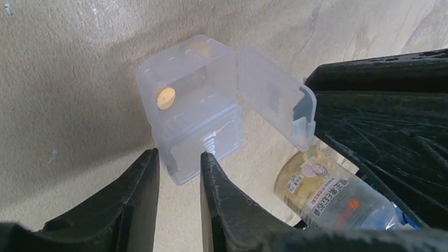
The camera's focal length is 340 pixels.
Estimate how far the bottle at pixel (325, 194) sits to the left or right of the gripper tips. 9.7 cm right, approximately.
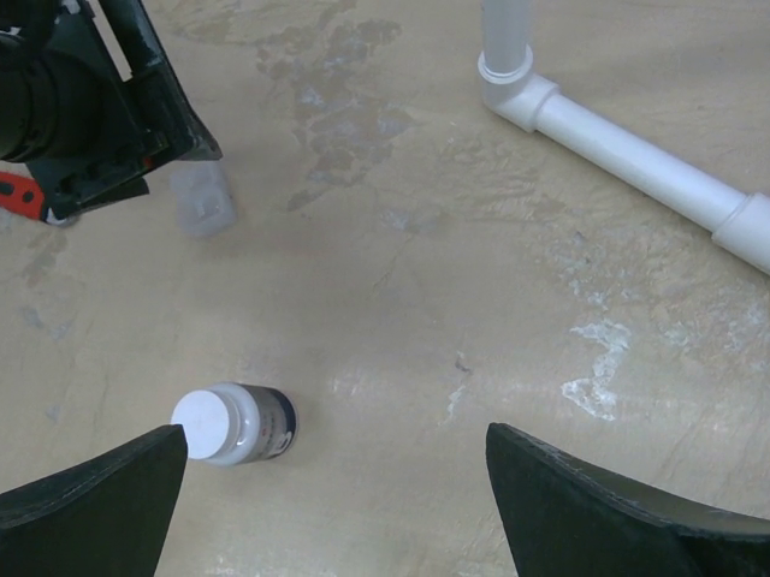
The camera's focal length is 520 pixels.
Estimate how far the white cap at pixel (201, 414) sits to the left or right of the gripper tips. 7.5 cm left, approximately.
